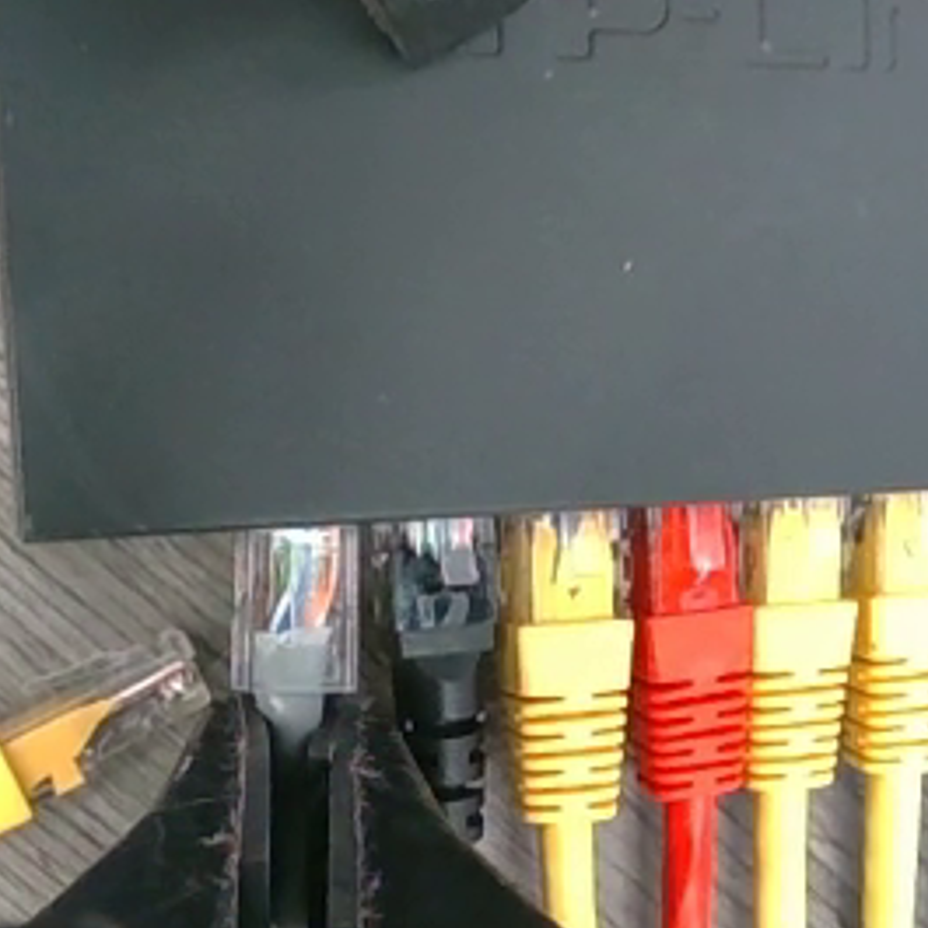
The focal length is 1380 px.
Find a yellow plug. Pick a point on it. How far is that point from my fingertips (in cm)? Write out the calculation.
Where the fingertips would meet: at (312, 749), depth ≈ 14.9 cm
Yellow plug: at (569, 639), depth ≈ 14.3 cm
Forward = object depth − fingertip depth = 14.3 − 14.9 = -0.6 cm
Right of the fingertips ≈ 2.7 cm
Down from the fingertips ≈ -1.2 cm
Total distance = √(forward² + right² + down²) = √((-0.6)² + 2.7² + (-1.2)²) = 3.0 cm
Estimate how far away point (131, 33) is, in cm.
12.1
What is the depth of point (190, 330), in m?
0.124
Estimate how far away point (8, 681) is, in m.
0.147
